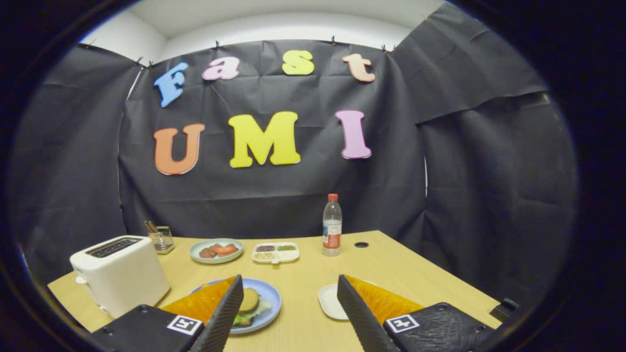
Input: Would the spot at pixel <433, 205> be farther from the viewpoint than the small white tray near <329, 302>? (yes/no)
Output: Yes
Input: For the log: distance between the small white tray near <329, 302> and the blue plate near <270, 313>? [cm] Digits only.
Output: 12.5
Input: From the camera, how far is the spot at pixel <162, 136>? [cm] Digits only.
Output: 81.7
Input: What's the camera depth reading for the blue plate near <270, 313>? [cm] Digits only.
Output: 26.1
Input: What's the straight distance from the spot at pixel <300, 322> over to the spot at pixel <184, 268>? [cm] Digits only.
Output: 42.6
